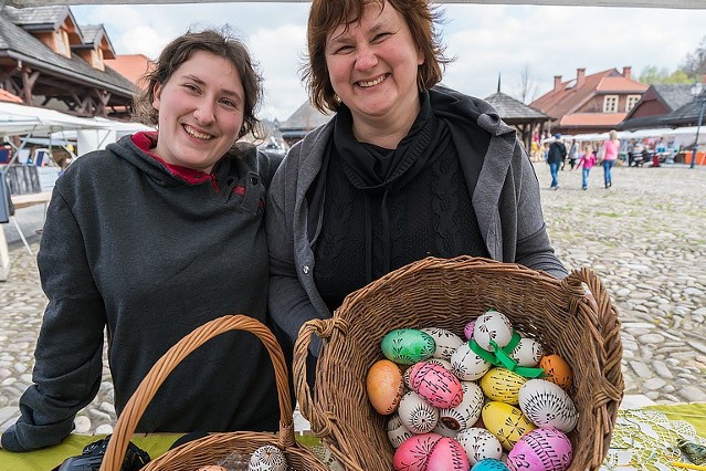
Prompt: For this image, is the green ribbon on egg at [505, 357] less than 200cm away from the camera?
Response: yes

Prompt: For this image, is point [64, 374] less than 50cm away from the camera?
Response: no

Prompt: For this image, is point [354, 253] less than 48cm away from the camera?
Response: no

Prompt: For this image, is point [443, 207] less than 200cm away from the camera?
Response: yes

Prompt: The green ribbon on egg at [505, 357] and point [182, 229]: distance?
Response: Looks like 54.5cm.

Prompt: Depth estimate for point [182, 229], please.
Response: Close to 91.4cm.

